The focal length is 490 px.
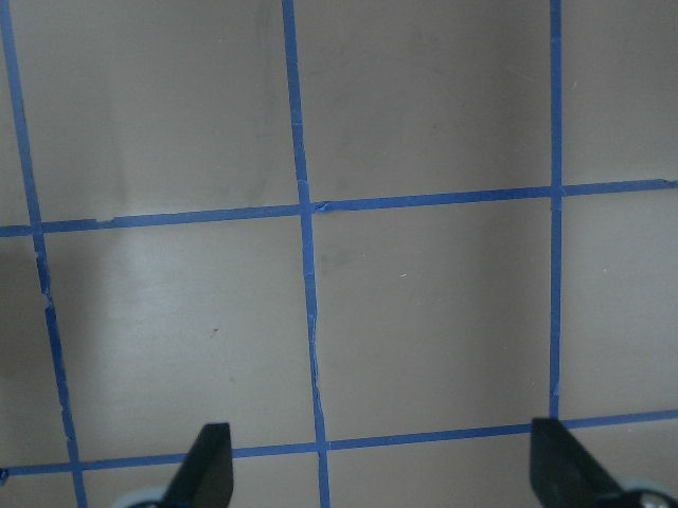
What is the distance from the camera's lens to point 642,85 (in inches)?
17.66

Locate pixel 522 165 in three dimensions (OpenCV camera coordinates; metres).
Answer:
(0.170, -0.084, 0.456)

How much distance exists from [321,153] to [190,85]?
0.13m

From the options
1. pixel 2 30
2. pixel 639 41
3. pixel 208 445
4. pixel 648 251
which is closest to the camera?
pixel 208 445

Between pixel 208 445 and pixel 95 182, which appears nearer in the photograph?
pixel 208 445

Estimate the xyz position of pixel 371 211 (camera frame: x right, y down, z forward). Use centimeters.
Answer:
(2.9, -4.1, 45.7)

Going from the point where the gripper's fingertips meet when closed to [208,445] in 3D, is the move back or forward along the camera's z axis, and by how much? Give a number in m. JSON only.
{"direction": "back", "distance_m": 0.030}

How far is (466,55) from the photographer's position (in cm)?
43.7

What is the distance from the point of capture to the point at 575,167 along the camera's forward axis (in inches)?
18.07

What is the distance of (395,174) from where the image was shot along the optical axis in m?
0.45

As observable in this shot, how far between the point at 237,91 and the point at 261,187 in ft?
0.28

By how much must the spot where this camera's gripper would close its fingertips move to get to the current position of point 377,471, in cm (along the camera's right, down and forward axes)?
(2.6, 16.3, 34.1)

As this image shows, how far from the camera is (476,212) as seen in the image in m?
0.46

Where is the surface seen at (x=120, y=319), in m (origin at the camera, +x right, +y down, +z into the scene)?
(-0.207, 0.060, 0.461)

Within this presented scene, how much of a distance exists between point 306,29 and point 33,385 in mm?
418

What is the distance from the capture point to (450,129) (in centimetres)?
44.8

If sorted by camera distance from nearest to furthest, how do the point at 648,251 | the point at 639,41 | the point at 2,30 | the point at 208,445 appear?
1. the point at 208,445
2. the point at 2,30
3. the point at 639,41
4. the point at 648,251

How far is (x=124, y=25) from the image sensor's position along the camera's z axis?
0.42 metres

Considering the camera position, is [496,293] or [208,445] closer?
[208,445]

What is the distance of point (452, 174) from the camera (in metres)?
0.46

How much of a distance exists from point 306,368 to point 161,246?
0.590 feet

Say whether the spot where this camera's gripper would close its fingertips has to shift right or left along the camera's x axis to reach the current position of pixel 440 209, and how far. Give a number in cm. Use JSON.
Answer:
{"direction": "right", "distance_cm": 8.1}

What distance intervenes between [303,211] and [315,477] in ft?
0.89

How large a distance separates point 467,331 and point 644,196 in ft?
0.69

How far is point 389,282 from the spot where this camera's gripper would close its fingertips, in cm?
31.2

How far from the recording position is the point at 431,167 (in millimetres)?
453
